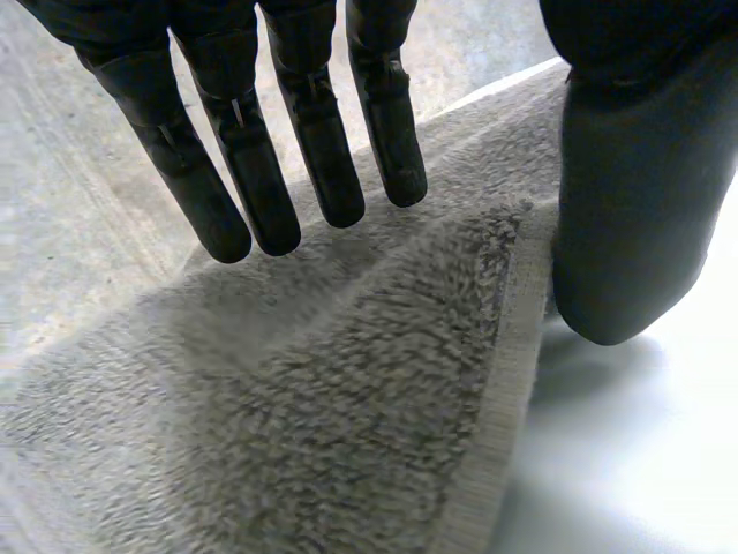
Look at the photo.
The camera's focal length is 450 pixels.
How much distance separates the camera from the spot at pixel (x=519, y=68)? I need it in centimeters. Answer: It's roughly 93.9 cm from the lens.
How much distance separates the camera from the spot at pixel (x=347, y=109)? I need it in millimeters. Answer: 681 mm, roughly.
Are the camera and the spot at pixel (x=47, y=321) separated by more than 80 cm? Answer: nope
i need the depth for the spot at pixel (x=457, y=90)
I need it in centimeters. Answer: Roughly 82.7 cm from the viewpoint.
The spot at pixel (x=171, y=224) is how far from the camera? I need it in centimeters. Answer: The spot at pixel (x=171, y=224) sits about 53.3 cm away.
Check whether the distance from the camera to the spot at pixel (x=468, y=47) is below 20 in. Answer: nope
